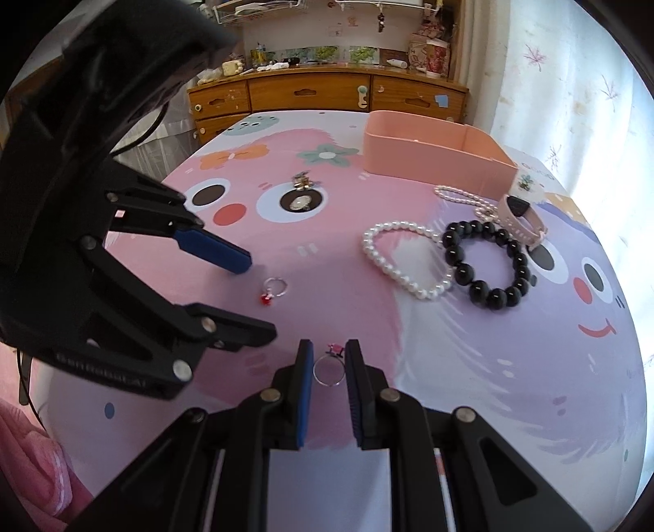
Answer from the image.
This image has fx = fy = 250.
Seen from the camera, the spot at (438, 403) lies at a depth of 11.7 cm.
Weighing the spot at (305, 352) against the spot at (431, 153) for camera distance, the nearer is the spot at (305, 352).
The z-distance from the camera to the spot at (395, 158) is 23.3 cm.
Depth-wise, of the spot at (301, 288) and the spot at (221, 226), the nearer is the spot at (301, 288).
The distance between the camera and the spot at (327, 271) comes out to 17.5 cm.
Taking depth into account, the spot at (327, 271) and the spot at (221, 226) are 11.2 cm apart.
